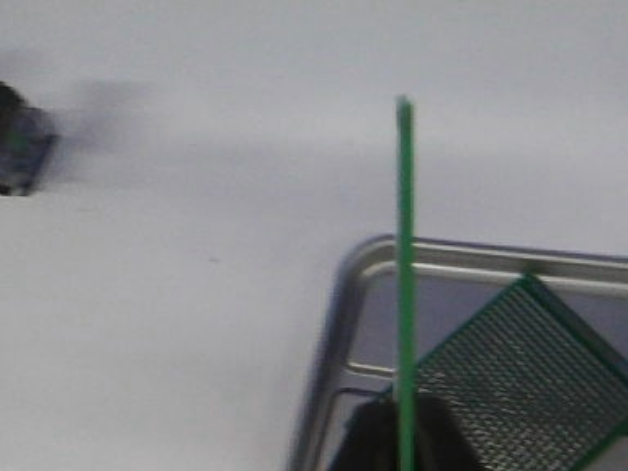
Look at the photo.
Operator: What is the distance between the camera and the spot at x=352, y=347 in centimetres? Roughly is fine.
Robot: 27 centimetres
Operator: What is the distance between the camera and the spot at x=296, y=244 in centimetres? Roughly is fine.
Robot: 30 centimetres
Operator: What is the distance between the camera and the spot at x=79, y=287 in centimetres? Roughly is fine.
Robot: 32 centimetres
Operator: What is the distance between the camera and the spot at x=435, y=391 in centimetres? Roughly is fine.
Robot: 26 centimetres
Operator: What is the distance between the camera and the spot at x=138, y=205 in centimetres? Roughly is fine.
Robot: 33 centimetres
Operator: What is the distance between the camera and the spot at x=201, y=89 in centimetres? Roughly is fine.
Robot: 35 centimetres
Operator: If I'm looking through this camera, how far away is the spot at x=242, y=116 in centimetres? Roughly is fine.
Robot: 34 centimetres
